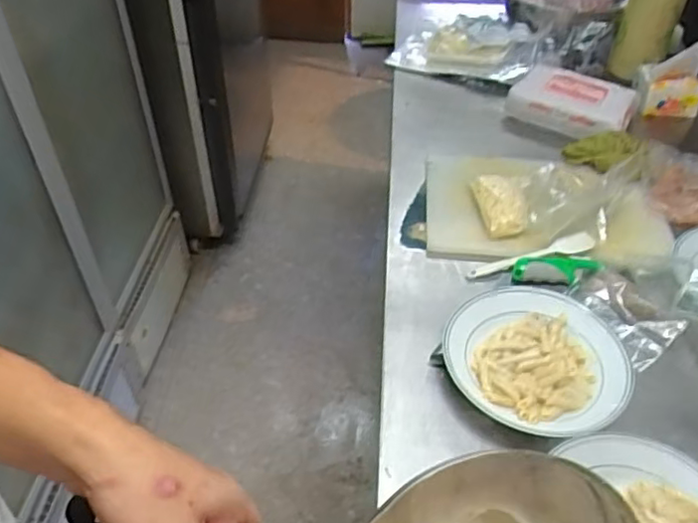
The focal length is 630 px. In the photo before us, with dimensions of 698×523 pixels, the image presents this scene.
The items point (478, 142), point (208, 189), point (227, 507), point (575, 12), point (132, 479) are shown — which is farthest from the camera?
point (208, 189)

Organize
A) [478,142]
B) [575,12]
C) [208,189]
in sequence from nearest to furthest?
1. [478,142]
2. [575,12]
3. [208,189]

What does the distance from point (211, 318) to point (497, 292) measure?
127.4cm

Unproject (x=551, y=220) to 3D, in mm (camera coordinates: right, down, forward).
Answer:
(305, -62, 947)

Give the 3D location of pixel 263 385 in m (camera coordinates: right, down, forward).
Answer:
(-0.241, 0.351, 1.784)

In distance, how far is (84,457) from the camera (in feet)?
1.125

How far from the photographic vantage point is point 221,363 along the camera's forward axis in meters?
1.852

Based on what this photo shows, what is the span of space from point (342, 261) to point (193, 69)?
782mm

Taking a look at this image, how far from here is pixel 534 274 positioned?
90.3cm

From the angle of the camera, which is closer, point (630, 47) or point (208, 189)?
point (630, 47)

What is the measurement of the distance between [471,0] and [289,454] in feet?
4.260

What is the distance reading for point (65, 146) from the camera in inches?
56.87

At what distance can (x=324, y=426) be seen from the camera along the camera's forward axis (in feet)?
5.679

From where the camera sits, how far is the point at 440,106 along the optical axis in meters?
1.291

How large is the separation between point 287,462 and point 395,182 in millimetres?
858

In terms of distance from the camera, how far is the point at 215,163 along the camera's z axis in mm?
2002

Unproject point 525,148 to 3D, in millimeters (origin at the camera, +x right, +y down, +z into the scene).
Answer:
(328, -209, 1168)

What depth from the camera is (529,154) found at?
115.6 cm

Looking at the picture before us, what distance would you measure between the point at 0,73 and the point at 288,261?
4.013ft

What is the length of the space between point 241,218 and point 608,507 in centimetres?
186.2

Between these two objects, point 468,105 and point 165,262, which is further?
point 165,262

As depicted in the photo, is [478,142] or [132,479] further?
[478,142]

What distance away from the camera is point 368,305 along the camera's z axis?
195.9 centimetres
